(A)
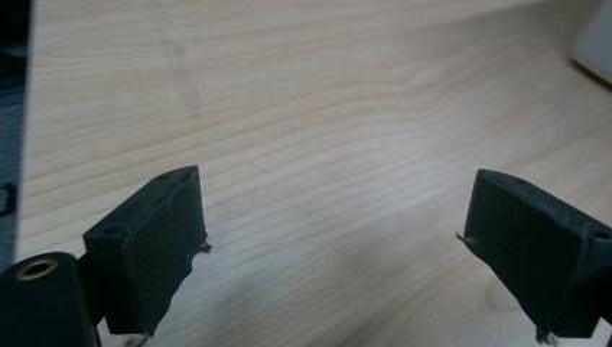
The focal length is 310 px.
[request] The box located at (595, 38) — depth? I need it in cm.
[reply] 19.2 centimeters from the camera.
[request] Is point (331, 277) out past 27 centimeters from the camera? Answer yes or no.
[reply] No
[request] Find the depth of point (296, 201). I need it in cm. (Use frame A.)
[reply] 14.0 centimeters from the camera.
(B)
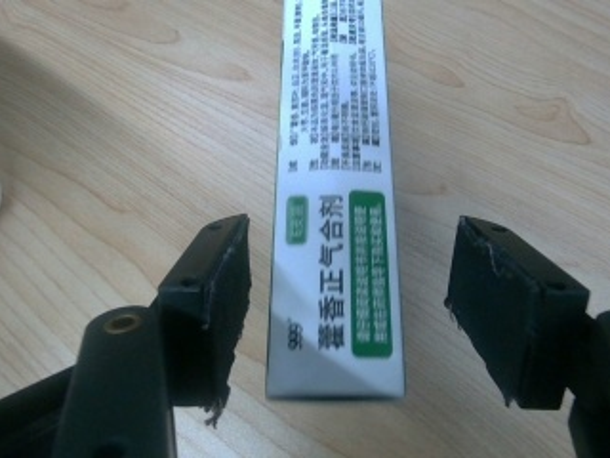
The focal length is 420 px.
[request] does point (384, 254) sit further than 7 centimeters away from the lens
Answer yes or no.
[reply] Yes
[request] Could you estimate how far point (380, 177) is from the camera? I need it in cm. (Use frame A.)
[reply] The camera is 14.9 centimeters from point (380, 177).
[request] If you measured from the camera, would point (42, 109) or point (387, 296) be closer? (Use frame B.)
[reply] Point (387, 296), by the look of it.
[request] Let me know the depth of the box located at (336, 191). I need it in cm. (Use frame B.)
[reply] The depth is 9.4 centimeters.
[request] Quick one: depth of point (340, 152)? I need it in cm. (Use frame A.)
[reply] Looks like 15.7 centimeters.
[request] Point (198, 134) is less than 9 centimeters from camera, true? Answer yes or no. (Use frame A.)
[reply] No
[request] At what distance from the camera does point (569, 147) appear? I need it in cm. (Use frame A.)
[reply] 16.5 centimeters, roughly.
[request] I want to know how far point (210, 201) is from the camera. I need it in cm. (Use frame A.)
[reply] Close to 13.9 centimeters.
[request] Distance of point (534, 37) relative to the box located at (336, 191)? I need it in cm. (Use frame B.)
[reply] 19.6 centimeters or so.
